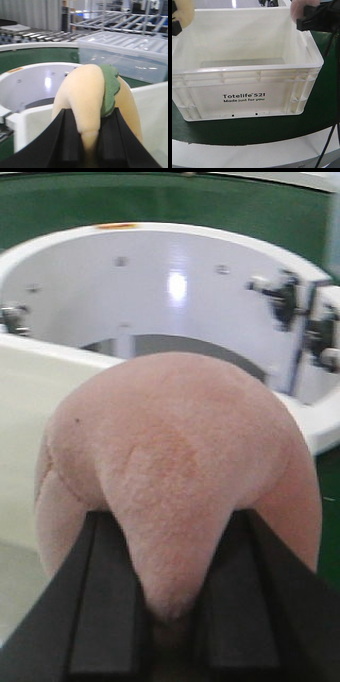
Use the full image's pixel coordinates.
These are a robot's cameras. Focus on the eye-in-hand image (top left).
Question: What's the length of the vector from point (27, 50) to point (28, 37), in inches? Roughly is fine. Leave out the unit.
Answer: 29

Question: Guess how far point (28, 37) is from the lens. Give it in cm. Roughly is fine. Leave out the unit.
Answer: 208

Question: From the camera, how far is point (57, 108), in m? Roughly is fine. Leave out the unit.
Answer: 0.14

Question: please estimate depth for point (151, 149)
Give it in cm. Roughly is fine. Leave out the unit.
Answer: 49

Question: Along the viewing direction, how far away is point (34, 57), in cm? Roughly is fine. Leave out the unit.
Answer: 127

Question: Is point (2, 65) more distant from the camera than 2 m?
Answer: nope

